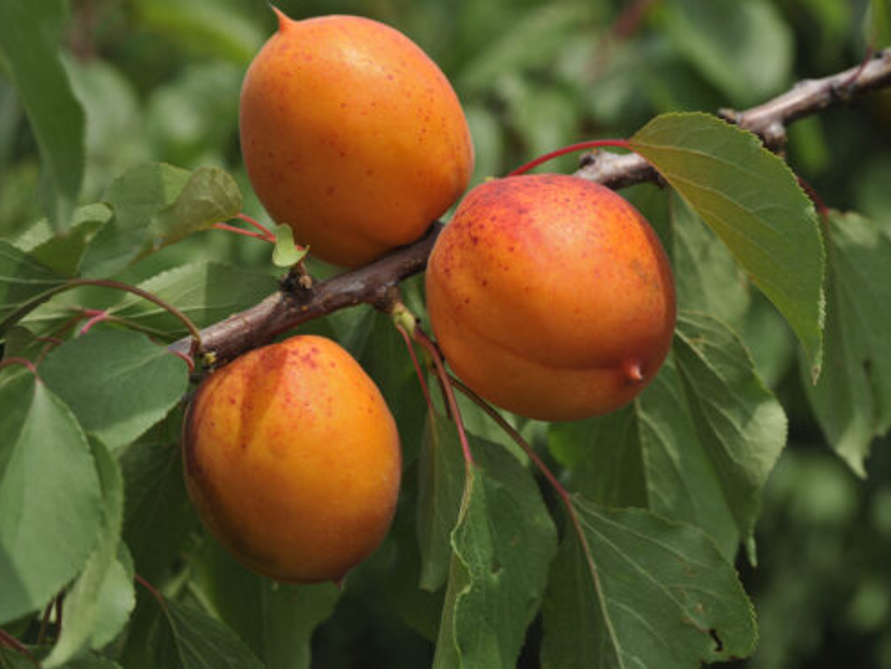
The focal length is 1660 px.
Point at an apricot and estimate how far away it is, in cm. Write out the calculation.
Position in the image: (352, 136)
Endpoints: (278, 11), (412, 240)
Apparent size = sqrt((412 - 278)^2 + (240 - 11)^2) = 265 px
Actual size ≈ 5.7 cm
Depth = focal length * actual size / apparent size = 1660 * 5.7 / 265 = 35.7 cm
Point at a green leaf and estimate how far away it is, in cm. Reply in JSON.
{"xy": [22, 507], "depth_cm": 28.7}
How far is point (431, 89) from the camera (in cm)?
36.6
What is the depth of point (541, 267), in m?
0.33
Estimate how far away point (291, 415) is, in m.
0.33
